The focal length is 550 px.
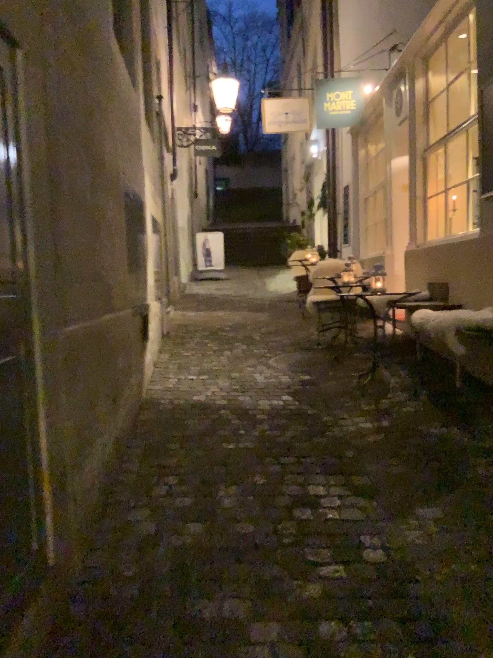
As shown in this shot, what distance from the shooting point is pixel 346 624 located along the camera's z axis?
1.72 metres

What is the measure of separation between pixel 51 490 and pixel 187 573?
576 millimetres

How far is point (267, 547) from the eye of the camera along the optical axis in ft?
6.98

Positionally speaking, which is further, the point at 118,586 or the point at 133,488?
the point at 133,488

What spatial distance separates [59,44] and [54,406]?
1319mm

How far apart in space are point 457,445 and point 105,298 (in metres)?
2.04

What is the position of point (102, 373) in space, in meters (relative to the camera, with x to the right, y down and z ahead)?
(-0.65, 0.23, 2.49)

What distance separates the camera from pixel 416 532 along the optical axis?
2.24 m

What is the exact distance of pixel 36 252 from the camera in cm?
161

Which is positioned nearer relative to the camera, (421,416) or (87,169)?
(87,169)

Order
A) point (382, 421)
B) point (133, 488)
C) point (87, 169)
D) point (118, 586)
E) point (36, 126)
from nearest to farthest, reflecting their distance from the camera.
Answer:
point (36, 126) < point (118, 586) < point (87, 169) < point (133, 488) < point (382, 421)

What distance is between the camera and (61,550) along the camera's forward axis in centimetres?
175

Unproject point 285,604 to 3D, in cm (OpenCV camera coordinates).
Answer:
(13, 93, 181)

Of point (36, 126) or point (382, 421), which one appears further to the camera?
point (382, 421)

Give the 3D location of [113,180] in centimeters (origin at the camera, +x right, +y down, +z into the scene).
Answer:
(-73, -78, 301)

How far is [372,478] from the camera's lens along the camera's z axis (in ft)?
8.98

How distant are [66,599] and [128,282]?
203cm

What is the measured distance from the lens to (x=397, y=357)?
482 centimetres

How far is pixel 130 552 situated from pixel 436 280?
3842mm

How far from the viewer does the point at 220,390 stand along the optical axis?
419cm

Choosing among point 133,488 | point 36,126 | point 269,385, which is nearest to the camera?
point 36,126

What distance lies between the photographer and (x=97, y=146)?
2613mm

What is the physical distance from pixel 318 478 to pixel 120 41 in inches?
116
